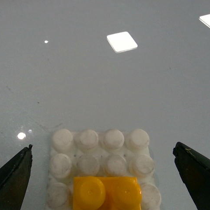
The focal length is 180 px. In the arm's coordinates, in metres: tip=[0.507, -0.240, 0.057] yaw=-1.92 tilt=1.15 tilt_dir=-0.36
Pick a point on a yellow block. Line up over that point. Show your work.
Yellow block: at (104, 192)
Where the gripper would land: (88, 175)
Gap right in the image ≈ 0.014 m
Gap up in the image ≈ -0.014 m
Image right, in the arm's axes = (cos(yaw), sin(yaw)) = (cos(-1.92), sin(-1.92)) = (-0.342, -0.940)
Image up, in the arm's axes = (-sin(yaw), cos(yaw)) = (0.940, -0.342)
Move = gap right × image right + gap up × image up = 0.014 × (-0.342, -0.940) + (-0.014) × (0.940, -0.342) = (-0.018, -0.008) m
Target = tip + move = (0.507, -0.240) + (-0.018, -0.008) = (0.489, -0.248) m
Distance to move = √((-0.018)² + (-0.008)²) = 0.01970 m
Lined up before moving (within 0.02 m)? 0.01970 < 0.02, so yes
